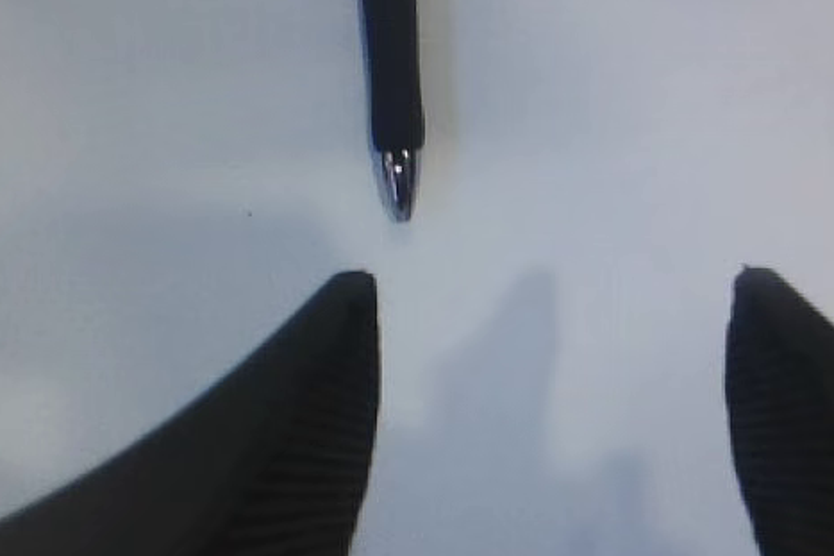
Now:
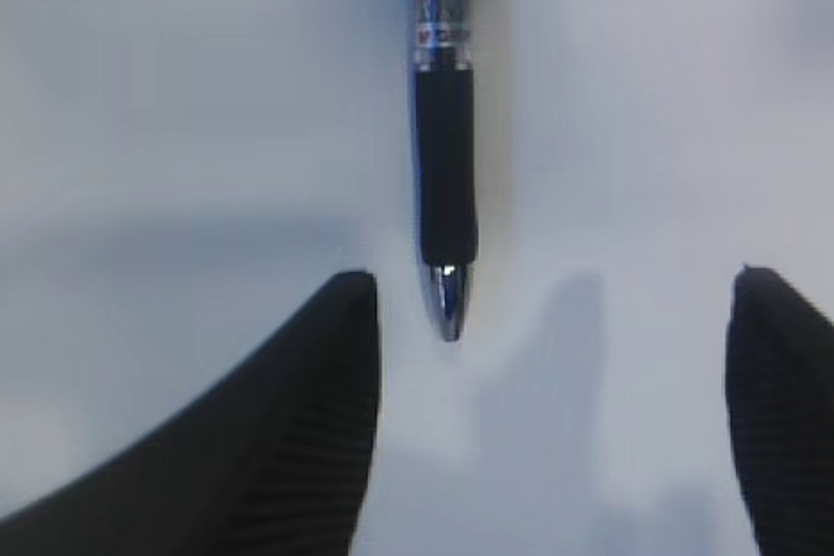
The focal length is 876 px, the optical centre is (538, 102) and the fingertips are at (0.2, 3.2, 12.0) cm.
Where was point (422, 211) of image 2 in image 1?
[372, 103]
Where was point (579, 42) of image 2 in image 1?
out of view
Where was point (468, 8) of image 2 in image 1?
out of view
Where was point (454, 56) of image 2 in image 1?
out of view
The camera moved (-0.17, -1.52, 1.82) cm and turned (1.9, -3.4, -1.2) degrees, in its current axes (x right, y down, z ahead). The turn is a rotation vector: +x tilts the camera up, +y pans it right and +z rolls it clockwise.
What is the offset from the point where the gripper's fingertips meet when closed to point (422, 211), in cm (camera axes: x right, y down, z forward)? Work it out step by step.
Same point in image 1: (372, 103)
Lens distortion: small
With the camera's turn undone = (372, 103) rotated by (-1.9, 3.4, 1.2) degrees = (425, 129)
Parallax in y = 129 - 211 = -82 px
Pixels from centre = 129 - 102 = 27 px
Depth = (focal length * move down - pixels from centre * move ahead) / parallax = (876 * (-1.52) - 27 * 1.82) / (-82) = (-1331.52 - 49.14) / (-82) = -1380.66 / (-82) = 16.8 cm
Right of the camera = (x - centre x) * depth / focal length = (422 - 538) * 16.8 / 876 = -2.2 cm
Down from the camera = (y - centre y) * depth / focal length = (211 - 102) * 16.8 / 876 = 2.1 cm
Offset = (right, down, depth) - fingertips = (-2.2, 2.1, 16.8) - (0.2, 3.2, 12.0) = (-2.4, -1.1, 4.8) cm
Between the fingers? no
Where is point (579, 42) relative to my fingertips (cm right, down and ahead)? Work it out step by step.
Same point in image 1: out of view, so can't triangulate
Depth ≈ 17.2 cm
Right of the camera = (x - centre x) * depth / focal length = (579 - 538) * 17.2 / 876 = 0.8 cm
Down from the camera = (y - centre y) * depth / focal length = (42 - 102) * 17.2 / 876 = -1.2 cm
Offset = (right, down, depth) - fingertips = (0.8, -1.2, 17.2) - (0.2, 3.2, 12.0) = (0.6, -4.4, 5.2) cm
Between the fingers? no
